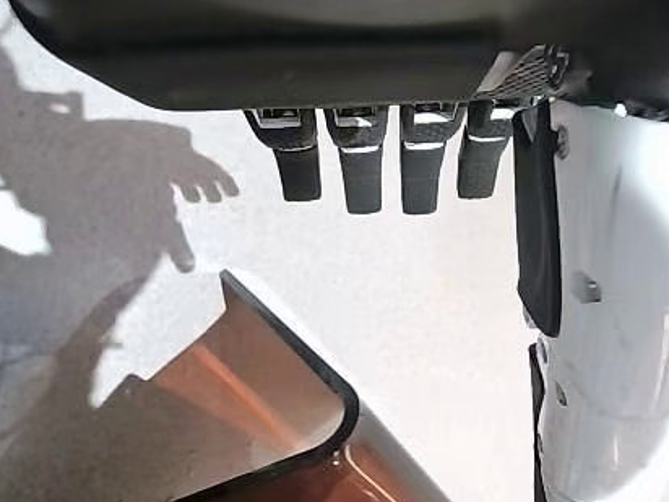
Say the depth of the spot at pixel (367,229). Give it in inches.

About 23.3in

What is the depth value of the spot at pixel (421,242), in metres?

About 0.632m

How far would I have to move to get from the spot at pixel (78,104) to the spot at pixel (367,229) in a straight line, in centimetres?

About 30.0cm

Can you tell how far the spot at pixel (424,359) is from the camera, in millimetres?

About 649mm

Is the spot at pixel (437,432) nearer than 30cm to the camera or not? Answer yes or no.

No

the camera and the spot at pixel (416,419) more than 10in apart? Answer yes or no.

Yes

